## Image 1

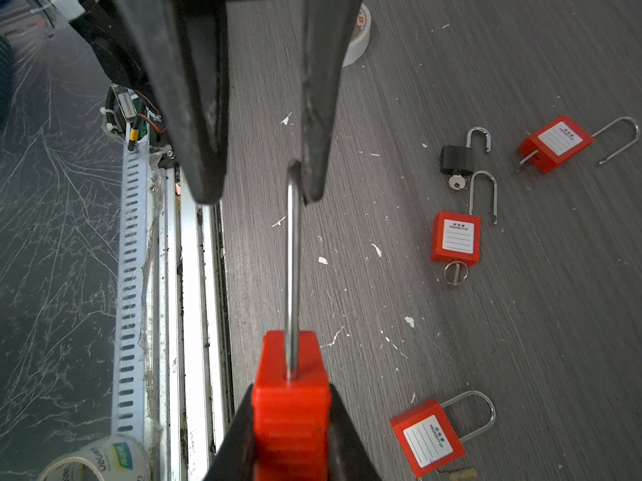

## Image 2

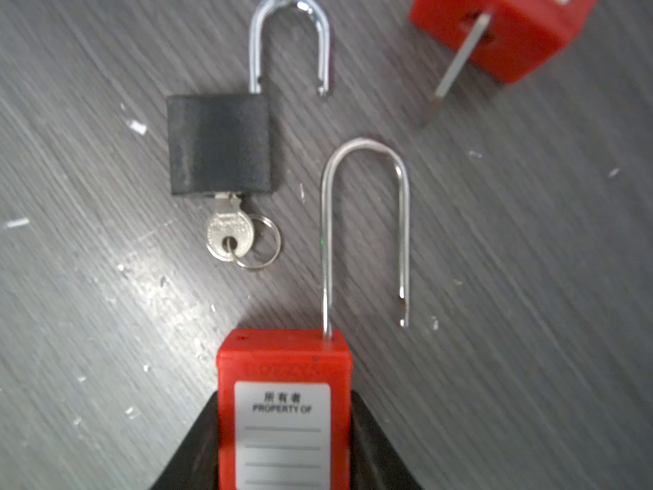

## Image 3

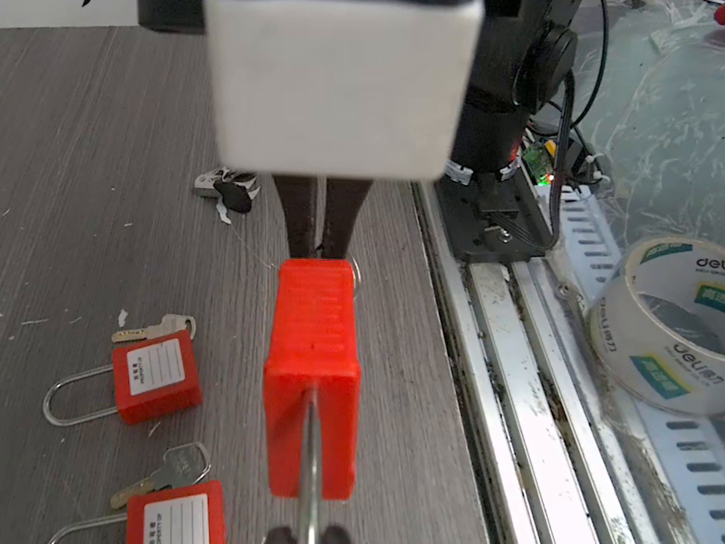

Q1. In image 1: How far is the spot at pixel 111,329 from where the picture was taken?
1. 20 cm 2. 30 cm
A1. 2

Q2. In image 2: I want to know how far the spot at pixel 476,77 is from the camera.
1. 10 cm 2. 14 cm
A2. 1

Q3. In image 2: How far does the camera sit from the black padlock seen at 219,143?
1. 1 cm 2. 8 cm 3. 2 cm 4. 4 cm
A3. 2

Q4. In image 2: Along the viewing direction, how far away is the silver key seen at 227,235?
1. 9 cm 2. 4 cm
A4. 1

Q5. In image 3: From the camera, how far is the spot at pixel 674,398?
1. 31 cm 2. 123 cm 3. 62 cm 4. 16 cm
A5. 1

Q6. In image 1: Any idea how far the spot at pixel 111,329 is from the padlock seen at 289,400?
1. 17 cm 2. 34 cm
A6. 2

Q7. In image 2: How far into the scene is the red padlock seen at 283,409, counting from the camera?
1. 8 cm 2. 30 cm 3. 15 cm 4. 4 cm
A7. 1

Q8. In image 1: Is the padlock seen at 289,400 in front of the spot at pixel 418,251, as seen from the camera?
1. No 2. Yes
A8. 2

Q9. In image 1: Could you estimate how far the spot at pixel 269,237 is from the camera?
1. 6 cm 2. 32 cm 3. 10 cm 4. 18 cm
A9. 2

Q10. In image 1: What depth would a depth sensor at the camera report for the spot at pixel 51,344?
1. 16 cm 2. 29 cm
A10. 2

